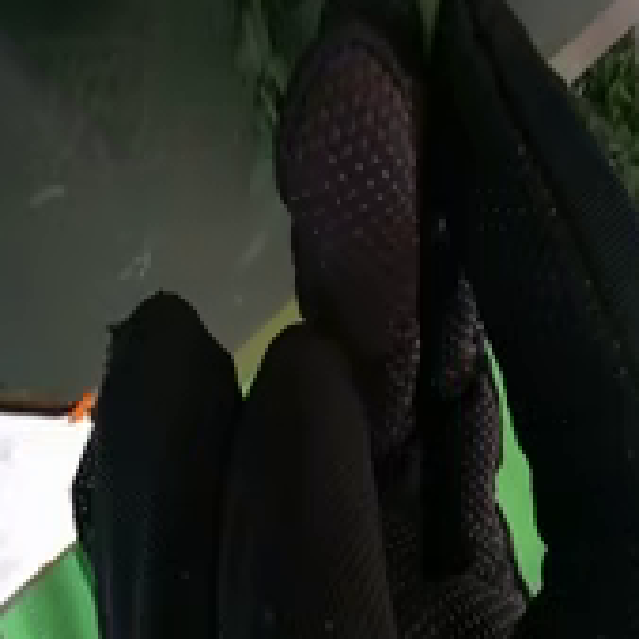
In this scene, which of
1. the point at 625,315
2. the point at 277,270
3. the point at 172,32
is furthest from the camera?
the point at 277,270

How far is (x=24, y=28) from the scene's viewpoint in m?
0.075

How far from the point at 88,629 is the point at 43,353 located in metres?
1.403

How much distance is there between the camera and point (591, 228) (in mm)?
60

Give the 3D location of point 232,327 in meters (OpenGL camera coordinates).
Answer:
(-0.054, -0.003, -0.268)

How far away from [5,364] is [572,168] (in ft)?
0.507

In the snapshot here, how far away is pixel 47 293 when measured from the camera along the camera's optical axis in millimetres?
124

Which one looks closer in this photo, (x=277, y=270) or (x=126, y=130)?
(x=126, y=130)

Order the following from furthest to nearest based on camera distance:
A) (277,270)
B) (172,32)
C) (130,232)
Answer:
(277,270) > (130,232) > (172,32)

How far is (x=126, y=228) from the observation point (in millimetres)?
130

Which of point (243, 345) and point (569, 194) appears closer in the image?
point (569, 194)

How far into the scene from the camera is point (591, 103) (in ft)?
8.414

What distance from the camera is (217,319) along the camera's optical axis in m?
0.239

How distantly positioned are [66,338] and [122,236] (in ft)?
0.116

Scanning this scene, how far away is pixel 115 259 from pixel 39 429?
0.263 ft

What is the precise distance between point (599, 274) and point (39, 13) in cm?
9.3

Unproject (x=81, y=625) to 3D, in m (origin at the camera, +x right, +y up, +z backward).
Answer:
(-0.722, -0.523, -1.290)

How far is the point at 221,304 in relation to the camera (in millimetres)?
226

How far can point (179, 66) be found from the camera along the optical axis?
102 millimetres

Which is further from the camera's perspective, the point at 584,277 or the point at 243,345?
the point at 243,345

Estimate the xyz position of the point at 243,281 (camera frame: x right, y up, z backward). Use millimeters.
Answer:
(-40, 11, -226)

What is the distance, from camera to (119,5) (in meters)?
0.083
